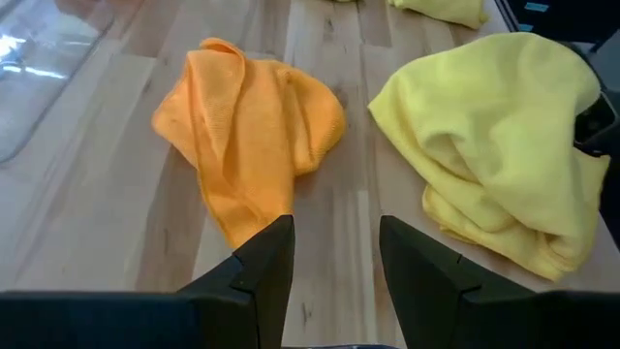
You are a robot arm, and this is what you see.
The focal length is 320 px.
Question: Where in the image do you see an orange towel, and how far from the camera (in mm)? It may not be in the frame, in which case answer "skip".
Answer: (246,131), 260 mm

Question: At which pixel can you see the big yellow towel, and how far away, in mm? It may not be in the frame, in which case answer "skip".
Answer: (494,145), 235 mm

